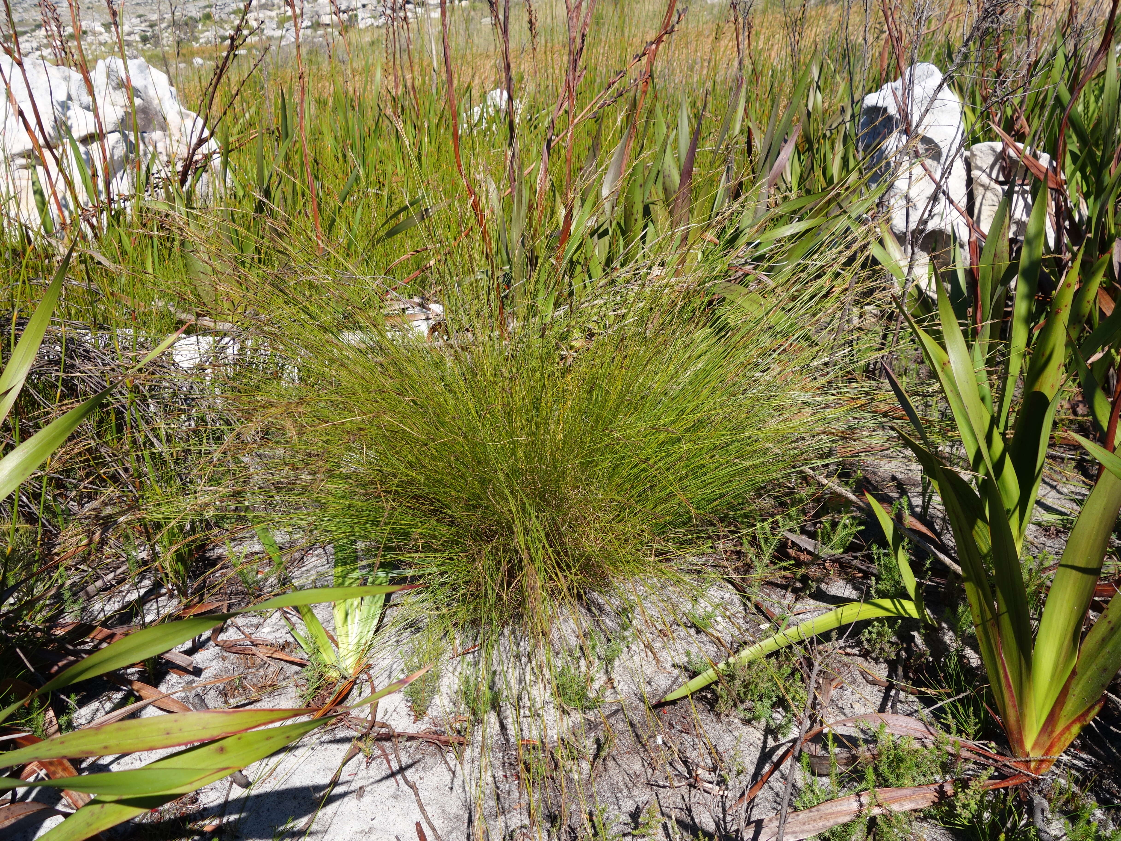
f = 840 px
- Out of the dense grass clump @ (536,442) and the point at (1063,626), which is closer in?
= point at (1063,626)
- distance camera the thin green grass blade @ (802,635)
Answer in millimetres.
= 855
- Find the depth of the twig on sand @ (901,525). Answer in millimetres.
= 949
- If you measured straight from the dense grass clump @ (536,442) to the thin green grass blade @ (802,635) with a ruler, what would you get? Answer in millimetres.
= 334
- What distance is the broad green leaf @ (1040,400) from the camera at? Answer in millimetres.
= 767
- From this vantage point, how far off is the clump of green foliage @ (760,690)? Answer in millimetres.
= 840
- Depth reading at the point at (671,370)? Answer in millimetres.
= 955
